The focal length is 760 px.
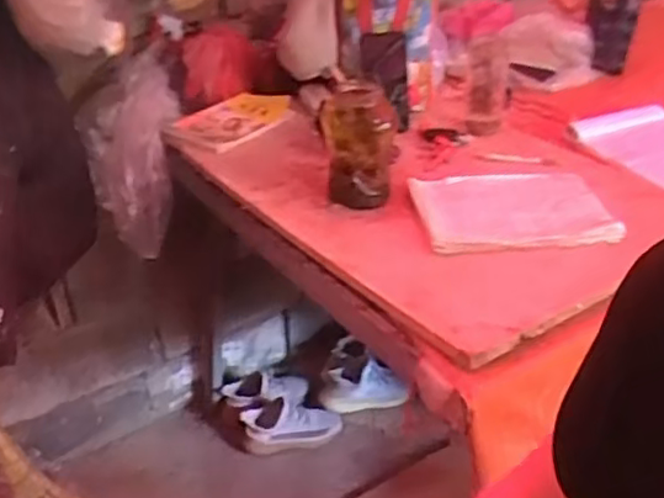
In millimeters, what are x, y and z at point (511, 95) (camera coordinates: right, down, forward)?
(361, -308, 1526)

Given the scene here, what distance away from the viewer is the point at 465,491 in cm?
168.9

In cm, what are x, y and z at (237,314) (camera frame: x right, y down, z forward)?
(-24.4, 17.0, 196.0)

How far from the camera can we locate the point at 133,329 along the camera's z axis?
1.796 meters

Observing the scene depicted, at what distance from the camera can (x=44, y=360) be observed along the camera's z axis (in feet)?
5.451

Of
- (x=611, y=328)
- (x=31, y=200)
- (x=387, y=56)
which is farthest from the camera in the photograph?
(x=387, y=56)

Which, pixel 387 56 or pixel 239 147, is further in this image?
pixel 387 56

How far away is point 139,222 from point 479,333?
68.9 cm

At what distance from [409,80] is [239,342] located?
84.8 centimetres

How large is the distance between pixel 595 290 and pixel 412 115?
0.676 metres

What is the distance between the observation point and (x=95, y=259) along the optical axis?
1.579 metres

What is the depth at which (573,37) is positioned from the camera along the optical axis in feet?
6.285

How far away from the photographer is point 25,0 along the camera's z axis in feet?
3.508

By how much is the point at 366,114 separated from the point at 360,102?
0.070 ft

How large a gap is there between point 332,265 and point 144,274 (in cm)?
79.3

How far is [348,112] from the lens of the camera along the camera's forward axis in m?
1.066

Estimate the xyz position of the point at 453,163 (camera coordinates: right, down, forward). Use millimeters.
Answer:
(203, -143, 1268)

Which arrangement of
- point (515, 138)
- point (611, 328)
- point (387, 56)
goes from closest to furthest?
point (611, 328), point (515, 138), point (387, 56)

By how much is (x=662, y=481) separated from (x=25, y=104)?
1.130m

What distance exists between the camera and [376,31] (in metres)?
1.468

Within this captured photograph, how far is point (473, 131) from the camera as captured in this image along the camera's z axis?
137.7 cm

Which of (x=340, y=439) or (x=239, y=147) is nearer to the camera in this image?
(x=239, y=147)

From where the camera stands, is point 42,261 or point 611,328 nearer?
point 611,328
